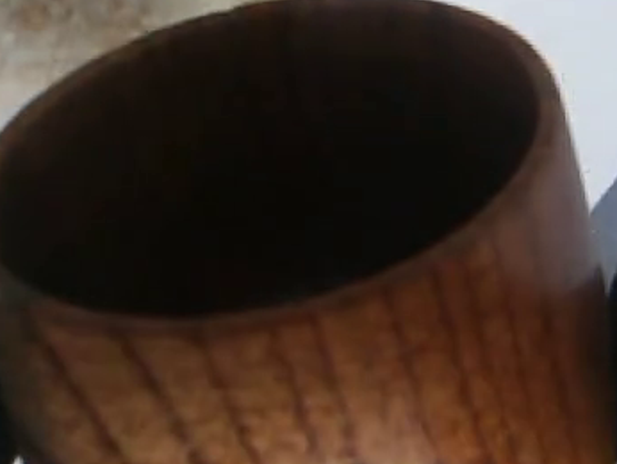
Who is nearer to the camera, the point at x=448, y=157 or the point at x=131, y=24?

The point at x=448, y=157.

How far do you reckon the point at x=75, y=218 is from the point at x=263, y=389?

52 mm.

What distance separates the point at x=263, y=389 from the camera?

73 mm.

